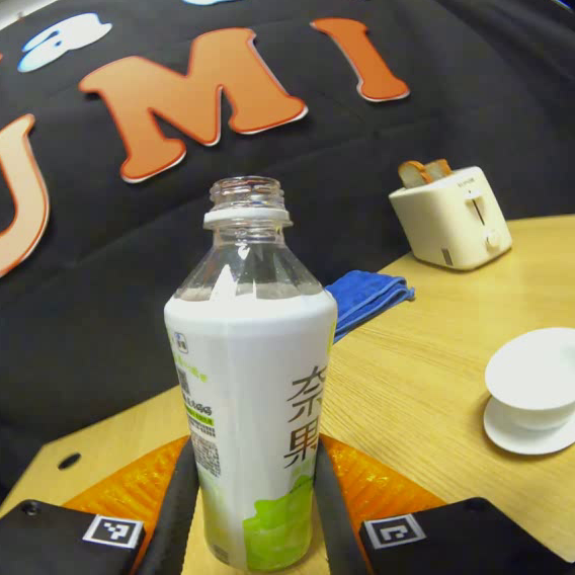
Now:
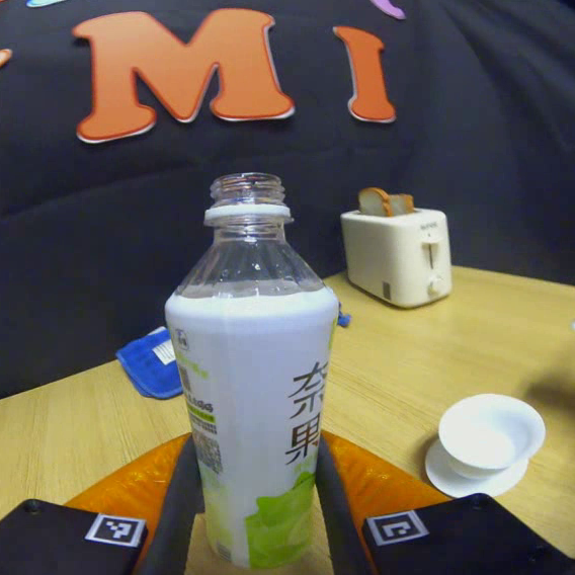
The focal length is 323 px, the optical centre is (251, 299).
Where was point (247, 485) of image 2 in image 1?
moved
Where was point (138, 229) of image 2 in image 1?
hidden
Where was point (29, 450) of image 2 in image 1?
hidden
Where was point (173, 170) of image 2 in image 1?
hidden
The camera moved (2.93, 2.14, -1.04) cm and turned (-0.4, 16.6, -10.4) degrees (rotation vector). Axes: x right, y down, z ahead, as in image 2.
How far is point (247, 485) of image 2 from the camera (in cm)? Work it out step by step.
Match in image 1: it moved, so can't triangulate
Depth by eye ≈ 10.2 cm
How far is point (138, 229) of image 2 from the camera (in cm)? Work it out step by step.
Match in image 1: hidden, so can't triangulate
Depth by eye ≈ 41.4 cm
